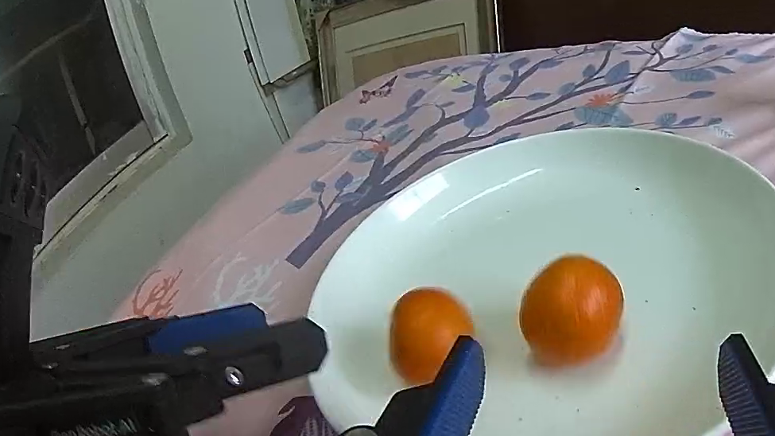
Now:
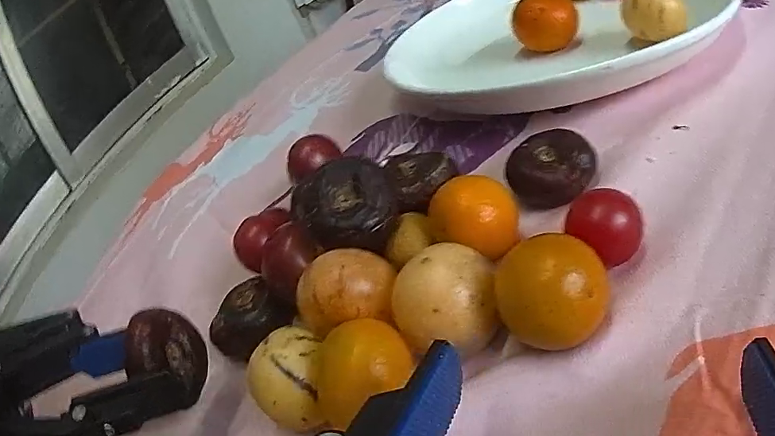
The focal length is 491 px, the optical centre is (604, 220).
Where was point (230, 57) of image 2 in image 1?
[189, 137]
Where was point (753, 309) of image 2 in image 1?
out of view
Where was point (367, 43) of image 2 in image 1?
[306, 207]
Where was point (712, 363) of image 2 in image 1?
out of view
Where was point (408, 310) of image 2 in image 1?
out of view
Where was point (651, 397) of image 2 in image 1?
out of view
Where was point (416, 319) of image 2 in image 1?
out of view
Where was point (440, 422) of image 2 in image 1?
on the gripper
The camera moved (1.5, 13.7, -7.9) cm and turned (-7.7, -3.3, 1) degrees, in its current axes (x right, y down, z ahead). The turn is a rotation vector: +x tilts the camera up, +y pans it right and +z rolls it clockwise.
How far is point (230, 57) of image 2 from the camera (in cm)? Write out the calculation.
In image 1: (189, 137)
Lens distortion: too large to triangulate
Depth ≈ 107.1 cm
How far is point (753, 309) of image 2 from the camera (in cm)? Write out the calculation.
In image 1: out of view, so can't triangulate
Depth ≈ 15.3 cm
